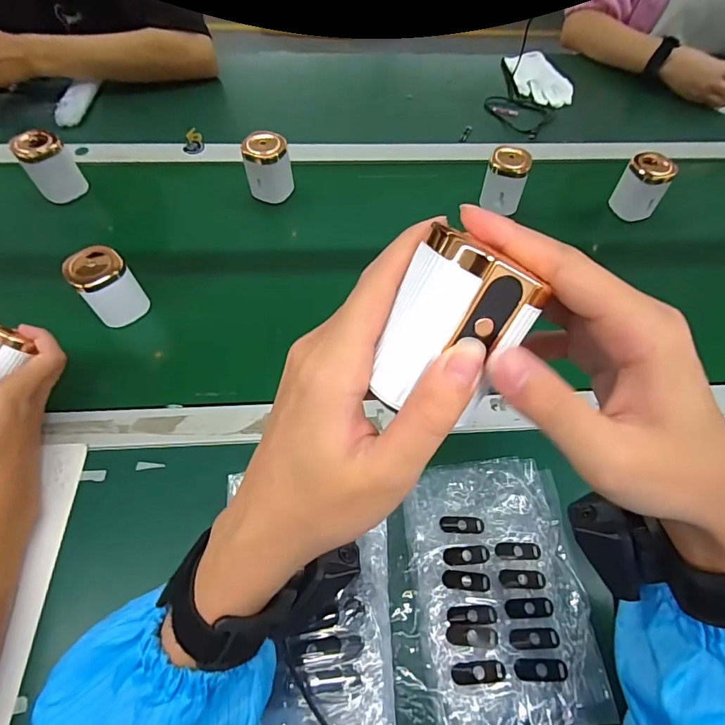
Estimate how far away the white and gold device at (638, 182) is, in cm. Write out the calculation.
Edges: (661, 154), (623, 220)
True span ≈ 10.8 cm
Apparent span = √((661 - 623)² + (220 - 154)²) = 76 px
Focal length ≈ 450 px
Distance = focal length · true span / apparent span = 450 · 10.8 / 76 = 63.9 cm
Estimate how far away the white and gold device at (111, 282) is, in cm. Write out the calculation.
Edges: (78, 251), (138, 320)
True span ≈ 10.1 cm
Apparent span = √((138 - 78)² + (320 - 251)²) = 91 px
Distance = focal length · true span / apparent span = 450 · 10.1 / 91 = 49.9 cm
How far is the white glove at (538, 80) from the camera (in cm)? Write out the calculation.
Edges: (510, 57), (561, 107)
True span ≈ 13.3 cm
Apparent span = √((561 - 510)² + (107 - 57)²) = 71 px
Distance = focal length · true span / apparent span = 450 · 13.3 / 71 = 84.3 cm
